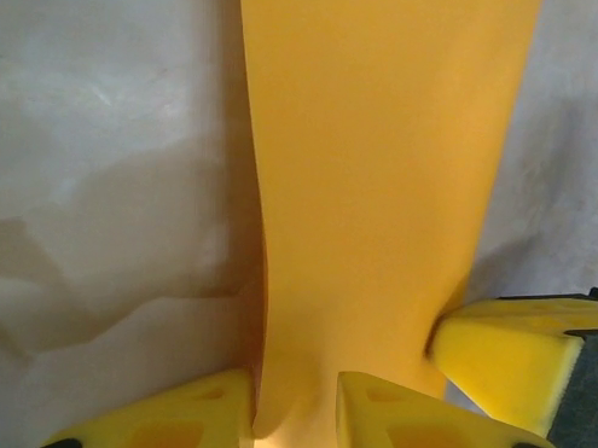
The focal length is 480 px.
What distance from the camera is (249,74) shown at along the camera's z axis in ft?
0.246

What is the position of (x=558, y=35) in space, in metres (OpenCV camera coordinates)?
(0.086, -0.062, 0.156)

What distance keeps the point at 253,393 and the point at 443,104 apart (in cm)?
7.8

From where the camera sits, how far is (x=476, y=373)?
0.139 meters

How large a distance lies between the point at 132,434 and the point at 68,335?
0.056 feet

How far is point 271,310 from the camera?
94 mm

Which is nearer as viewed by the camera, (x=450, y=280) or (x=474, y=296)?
(x=450, y=280)

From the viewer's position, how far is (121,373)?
0.075 meters

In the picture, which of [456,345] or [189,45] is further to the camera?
[456,345]

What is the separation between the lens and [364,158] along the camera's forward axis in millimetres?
99

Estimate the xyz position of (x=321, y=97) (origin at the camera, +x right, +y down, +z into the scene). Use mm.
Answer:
(4, -23, 86)

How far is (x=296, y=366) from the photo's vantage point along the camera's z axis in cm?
10.4

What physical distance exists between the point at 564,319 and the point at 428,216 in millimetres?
59

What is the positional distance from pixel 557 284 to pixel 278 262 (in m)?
0.211

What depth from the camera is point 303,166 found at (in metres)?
0.088

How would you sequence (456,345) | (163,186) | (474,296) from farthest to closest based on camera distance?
(474,296) > (456,345) > (163,186)

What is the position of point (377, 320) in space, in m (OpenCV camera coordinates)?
(0.020, 0.025, 0.123)

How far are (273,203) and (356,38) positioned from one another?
0.112 ft

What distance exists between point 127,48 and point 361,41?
0.147 feet

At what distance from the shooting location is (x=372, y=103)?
95 mm

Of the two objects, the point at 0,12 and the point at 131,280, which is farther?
the point at 131,280

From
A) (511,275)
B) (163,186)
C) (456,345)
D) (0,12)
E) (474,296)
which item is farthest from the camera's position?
(511,275)

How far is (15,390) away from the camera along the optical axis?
0.064 meters
